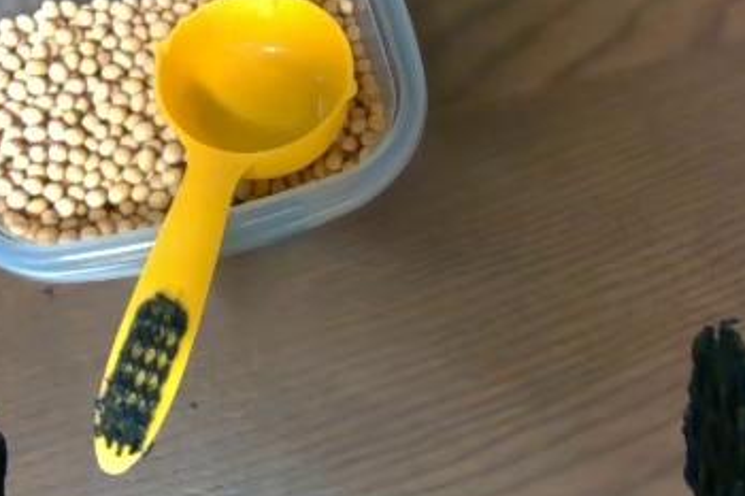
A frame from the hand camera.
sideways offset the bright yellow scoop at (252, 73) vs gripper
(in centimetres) Something like 2.5 centimetres left.
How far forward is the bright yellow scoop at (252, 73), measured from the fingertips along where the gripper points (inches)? The bright yellow scoop at (252, 73) is 6.6 inches ahead.
